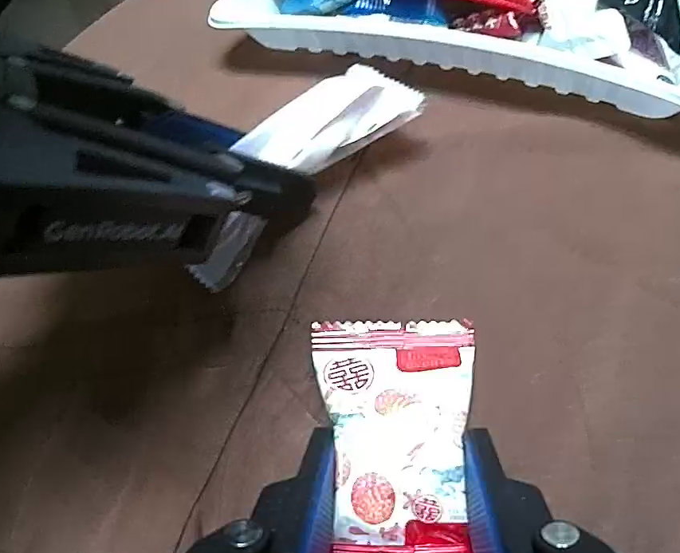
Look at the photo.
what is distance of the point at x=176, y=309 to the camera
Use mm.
184 millimeters
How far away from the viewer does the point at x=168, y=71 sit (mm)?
295 millimeters
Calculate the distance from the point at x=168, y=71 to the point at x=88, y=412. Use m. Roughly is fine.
0.23 meters
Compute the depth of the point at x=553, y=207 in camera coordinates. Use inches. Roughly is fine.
7 inches
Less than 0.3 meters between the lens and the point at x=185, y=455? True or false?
true
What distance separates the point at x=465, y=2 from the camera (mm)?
219 millimeters
